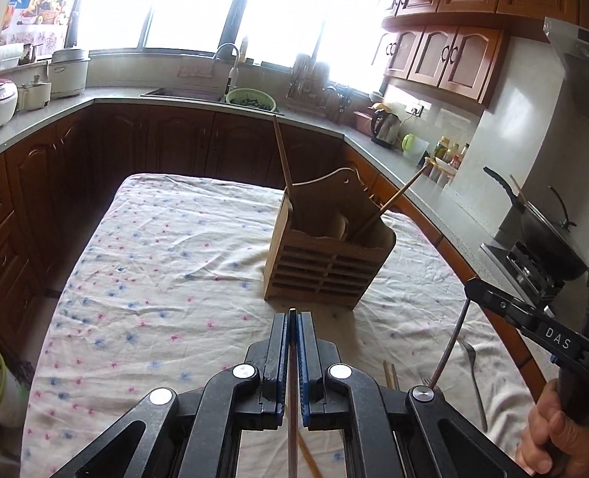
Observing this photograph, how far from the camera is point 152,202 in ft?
1.55

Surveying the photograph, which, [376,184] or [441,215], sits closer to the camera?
[441,215]

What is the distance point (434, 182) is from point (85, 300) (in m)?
1.41

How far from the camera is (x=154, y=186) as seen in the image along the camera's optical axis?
0.52m

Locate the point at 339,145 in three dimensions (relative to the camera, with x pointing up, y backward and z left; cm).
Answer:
(53.7, -147.1, -25.7)

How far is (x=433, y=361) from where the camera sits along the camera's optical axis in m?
0.35

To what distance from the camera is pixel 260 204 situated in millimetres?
576

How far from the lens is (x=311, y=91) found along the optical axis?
161.1 centimetres

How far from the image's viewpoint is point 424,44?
3.694 ft

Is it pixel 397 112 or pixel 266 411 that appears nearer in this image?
pixel 266 411

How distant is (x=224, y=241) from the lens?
0.44 metres

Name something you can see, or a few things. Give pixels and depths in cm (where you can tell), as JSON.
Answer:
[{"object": "flowered tablecloth", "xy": [162, 297], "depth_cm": 31.2}, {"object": "fork", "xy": [474, 384], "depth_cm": 32.3}, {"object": "wooden utensil holder", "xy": [328, 266], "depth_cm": 34.3}, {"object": "thin metal chopstick", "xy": [292, 445]}]

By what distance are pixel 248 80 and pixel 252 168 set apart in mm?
708

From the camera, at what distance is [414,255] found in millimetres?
601

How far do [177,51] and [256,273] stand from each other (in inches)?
79.24

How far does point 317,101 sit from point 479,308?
161.3cm

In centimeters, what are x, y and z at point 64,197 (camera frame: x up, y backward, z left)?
(22.6, -96.9, 114.6)

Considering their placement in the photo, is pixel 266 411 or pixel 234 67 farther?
pixel 234 67
